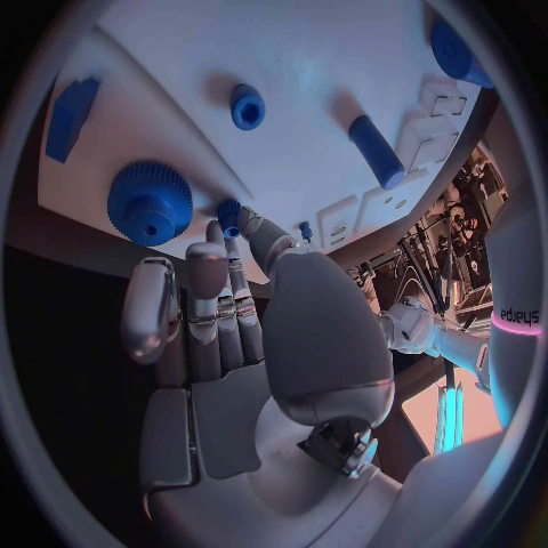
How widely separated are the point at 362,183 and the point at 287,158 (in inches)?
4.25

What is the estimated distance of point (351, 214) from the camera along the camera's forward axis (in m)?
0.18

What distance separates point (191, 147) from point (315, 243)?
217mm

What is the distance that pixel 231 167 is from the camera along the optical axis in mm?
80

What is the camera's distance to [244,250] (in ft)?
0.65

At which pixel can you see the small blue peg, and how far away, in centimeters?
(228, 216), 11.5 centimeters

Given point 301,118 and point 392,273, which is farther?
point 392,273

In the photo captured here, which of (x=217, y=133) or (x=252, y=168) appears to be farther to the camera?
(x=252, y=168)

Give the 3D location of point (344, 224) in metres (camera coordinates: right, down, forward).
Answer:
(0.107, -0.057, 0.201)

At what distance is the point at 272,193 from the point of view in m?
0.11

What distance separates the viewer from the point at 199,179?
0.295ft

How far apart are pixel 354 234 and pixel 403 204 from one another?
10.2cm

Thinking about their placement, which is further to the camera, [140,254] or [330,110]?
[140,254]

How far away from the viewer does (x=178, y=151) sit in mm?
68

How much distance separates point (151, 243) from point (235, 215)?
0.220ft

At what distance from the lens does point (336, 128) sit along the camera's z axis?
71 millimetres

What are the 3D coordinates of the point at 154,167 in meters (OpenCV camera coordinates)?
(-0.065, -0.049, 0.065)

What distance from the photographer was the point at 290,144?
0.08 metres
